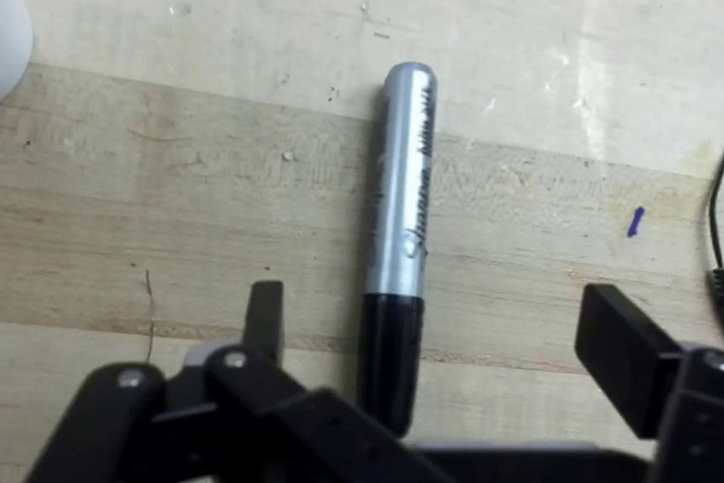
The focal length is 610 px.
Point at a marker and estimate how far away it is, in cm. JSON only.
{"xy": [392, 300], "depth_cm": 22.1}
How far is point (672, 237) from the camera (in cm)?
27.2
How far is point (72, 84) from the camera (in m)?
0.223
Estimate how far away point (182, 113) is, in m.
0.230
